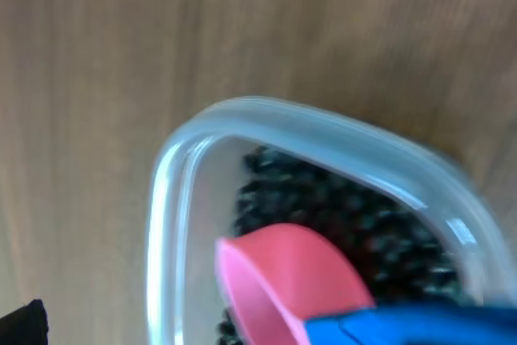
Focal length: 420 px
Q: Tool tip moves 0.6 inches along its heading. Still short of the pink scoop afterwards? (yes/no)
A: yes
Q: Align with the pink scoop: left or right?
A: right
